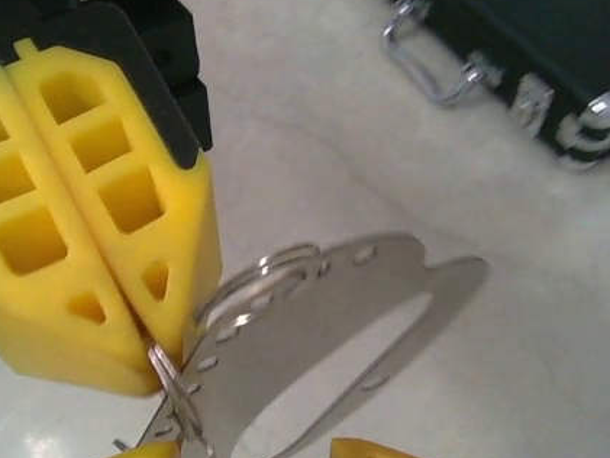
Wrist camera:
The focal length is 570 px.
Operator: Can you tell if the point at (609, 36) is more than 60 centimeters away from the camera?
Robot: No.
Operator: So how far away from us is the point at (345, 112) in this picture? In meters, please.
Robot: 0.475
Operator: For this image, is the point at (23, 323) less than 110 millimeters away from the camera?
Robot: Yes.
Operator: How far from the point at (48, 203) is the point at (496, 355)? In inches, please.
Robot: 12.5
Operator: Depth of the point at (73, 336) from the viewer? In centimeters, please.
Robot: 8.6
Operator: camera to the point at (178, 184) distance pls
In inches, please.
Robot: 3.9
